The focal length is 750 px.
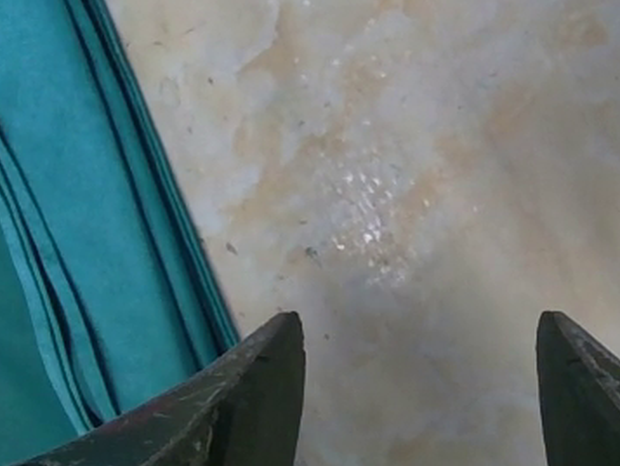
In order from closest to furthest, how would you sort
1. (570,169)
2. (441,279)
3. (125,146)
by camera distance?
1. (570,169)
2. (441,279)
3. (125,146)

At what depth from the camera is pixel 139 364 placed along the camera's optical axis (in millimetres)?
287

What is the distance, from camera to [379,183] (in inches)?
8.26

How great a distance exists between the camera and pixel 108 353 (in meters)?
0.294

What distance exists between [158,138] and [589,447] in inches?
7.08

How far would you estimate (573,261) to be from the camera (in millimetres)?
188

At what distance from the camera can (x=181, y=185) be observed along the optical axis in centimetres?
24.7

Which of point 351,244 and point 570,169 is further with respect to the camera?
point 351,244

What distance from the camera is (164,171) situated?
0.247 m

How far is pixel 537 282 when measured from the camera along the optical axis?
19.6cm

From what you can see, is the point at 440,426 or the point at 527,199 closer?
the point at 527,199

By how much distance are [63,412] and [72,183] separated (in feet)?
0.330

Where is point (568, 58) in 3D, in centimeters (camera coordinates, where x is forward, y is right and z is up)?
(17.0, 6.1, 4.2)

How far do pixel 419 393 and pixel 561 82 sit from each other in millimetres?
105

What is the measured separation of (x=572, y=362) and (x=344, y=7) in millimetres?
121

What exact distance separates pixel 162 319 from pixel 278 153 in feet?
0.267

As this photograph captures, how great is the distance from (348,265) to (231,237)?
0.041 m

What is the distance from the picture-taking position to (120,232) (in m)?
0.266

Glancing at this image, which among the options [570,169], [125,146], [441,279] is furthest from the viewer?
[125,146]

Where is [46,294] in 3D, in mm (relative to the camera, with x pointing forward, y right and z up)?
(295, -94, -22)

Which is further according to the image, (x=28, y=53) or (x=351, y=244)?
(x=28, y=53)

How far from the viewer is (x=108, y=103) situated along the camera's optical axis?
24.8 centimetres

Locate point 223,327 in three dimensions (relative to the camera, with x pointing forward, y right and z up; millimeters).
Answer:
(258, -27, -31)
